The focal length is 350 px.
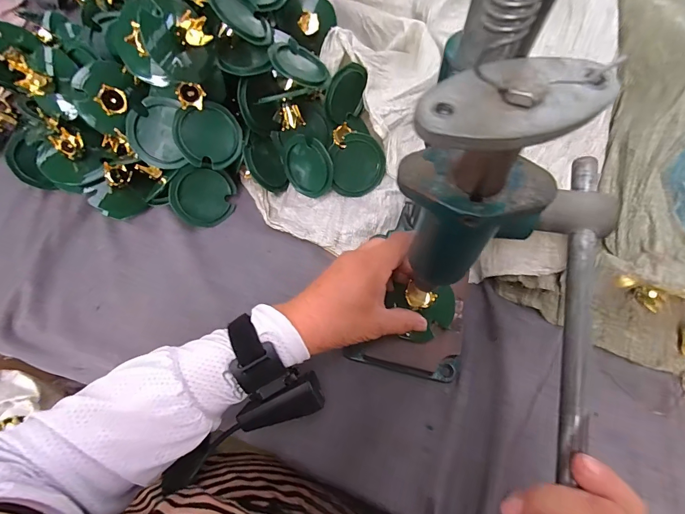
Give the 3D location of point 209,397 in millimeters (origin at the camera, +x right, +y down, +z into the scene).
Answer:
(-98, 103, 260)

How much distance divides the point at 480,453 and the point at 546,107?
0.329m

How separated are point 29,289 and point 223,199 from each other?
244 millimetres

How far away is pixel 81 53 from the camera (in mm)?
397

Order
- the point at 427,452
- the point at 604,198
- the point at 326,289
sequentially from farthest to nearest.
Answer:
the point at 427,452
the point at 326,289
the point at 604,198

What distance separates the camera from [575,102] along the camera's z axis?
0.408ft

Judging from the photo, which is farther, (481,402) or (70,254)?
(70,254)

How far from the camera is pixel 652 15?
39.7cm

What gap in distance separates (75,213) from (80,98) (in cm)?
14.6

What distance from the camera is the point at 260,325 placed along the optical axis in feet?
0.909

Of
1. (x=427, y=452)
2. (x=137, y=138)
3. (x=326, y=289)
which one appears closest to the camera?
(x=326, y=289)

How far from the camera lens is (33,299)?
409 millimetres

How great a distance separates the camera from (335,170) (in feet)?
1.384

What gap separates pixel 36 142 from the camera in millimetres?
435

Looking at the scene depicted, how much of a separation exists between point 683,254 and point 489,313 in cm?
17.6

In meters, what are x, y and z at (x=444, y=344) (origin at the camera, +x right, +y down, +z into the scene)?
(0.101, 0.087, 0.351)

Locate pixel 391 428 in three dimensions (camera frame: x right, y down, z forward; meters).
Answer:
(0.049, 0.172, 0.354)

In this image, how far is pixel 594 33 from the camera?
412 mm

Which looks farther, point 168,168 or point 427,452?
point 168,168

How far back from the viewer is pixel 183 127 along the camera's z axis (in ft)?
1.267

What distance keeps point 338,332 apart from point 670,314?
374 millimetres

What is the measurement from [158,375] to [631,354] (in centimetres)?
44.7

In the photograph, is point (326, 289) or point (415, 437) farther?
point (415, 437)
